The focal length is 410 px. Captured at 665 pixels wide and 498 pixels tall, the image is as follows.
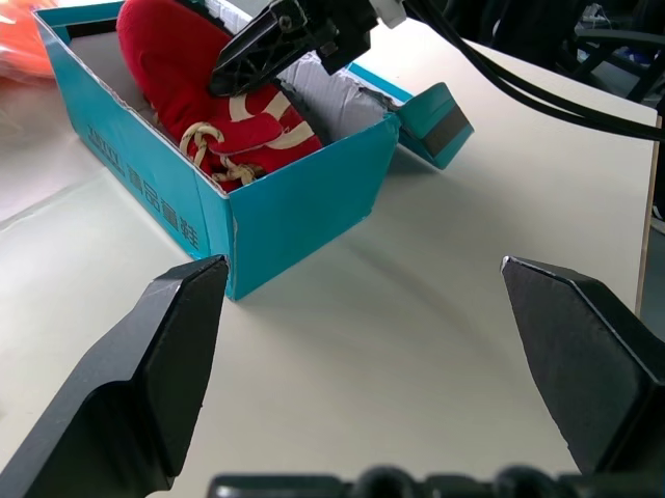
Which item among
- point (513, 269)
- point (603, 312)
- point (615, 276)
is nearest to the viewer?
point (603, 312)

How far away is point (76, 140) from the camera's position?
1.097 ft

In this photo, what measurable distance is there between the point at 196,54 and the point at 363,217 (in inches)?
6.27

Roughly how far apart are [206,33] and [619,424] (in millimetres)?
290

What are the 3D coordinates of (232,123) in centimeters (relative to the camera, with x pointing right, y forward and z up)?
(-6.6, 26.8, 8.3)

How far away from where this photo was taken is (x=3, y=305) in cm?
23.5

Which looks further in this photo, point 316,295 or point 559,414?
point 316,295

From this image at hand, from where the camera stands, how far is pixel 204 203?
0.209 metres

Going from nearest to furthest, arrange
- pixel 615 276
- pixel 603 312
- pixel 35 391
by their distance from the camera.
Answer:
pixel 603 312 → pixel 35 391 → pixel 615 276

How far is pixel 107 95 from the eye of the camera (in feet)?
0.777

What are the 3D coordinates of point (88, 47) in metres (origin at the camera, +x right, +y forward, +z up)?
(-0.176, 0.292, 0.148)

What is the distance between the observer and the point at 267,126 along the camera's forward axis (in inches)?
10.64

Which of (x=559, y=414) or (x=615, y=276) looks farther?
(x=615, y=276)

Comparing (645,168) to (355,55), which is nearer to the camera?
(355,55)

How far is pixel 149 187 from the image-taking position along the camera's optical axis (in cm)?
26.5

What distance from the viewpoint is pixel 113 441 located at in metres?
0.061

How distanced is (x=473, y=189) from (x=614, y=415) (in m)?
0.317

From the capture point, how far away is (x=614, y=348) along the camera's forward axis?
0.211ft

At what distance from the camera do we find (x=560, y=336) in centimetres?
7.8

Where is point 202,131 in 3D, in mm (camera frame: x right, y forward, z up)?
(-80, 251, 74)

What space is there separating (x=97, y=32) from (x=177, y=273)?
0.296 metres

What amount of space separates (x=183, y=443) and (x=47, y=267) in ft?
0.790

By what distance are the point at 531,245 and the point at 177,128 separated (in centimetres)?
27.7
